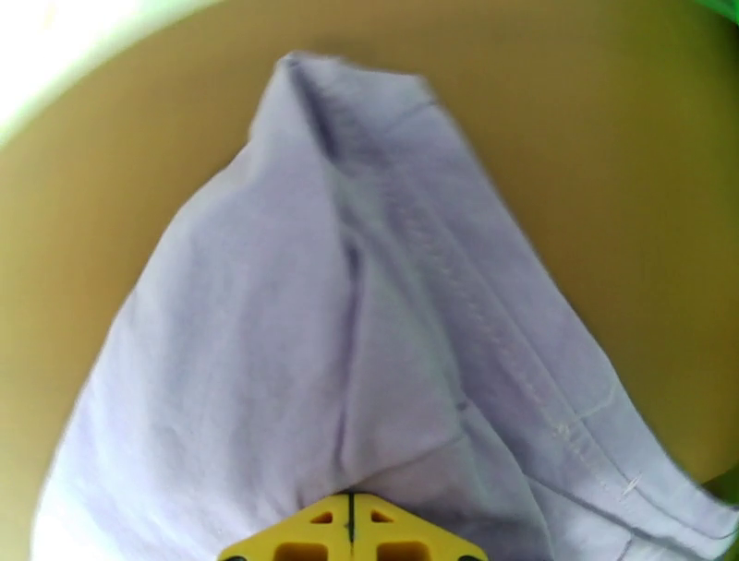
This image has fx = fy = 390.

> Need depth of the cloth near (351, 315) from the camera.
About 8.6 centimetres.
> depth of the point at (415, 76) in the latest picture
About 8.5 centimetres.
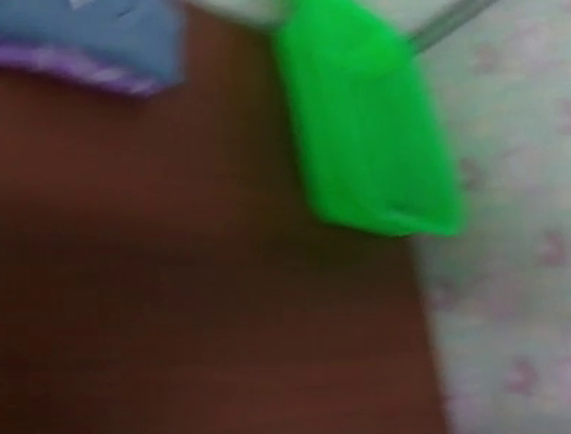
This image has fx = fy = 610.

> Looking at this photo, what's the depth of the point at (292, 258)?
About 70.2 centimetres.
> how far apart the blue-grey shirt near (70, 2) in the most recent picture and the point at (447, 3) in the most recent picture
About 64.6 centimetres.
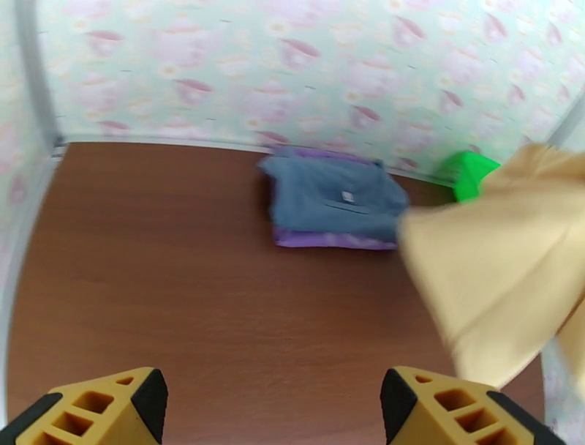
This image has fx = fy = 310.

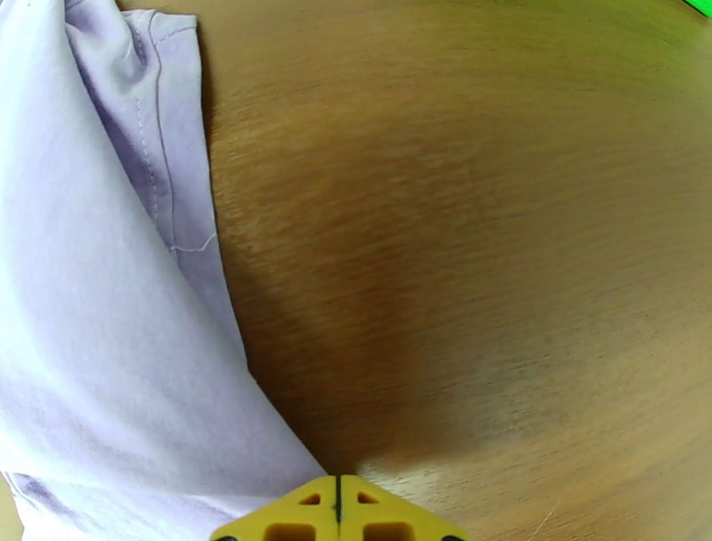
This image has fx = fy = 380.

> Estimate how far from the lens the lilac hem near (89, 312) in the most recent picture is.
About 9.9 centimetres.
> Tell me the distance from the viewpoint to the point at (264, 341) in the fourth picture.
About 10.8 centimetres.
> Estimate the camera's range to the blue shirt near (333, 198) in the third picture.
About 47.4 centimetres.
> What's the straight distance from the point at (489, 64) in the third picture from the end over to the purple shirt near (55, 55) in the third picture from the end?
About 68.0 centimetres.
